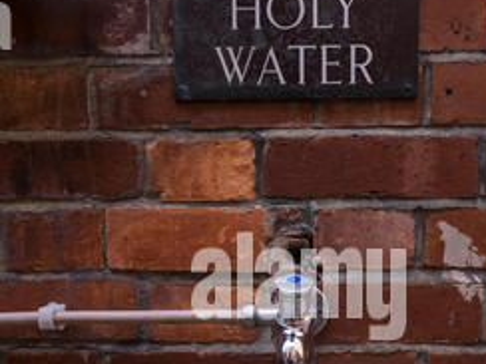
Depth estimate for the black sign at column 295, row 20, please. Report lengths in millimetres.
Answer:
1058 mm.
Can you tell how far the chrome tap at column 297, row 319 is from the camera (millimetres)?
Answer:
1011 mm.
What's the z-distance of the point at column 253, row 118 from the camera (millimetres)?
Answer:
1079 mm.
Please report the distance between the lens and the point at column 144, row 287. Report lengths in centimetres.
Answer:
111.2 cm.
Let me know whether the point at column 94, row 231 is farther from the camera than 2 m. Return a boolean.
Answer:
False
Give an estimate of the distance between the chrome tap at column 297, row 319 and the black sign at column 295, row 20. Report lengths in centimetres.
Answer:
30.8 cm.
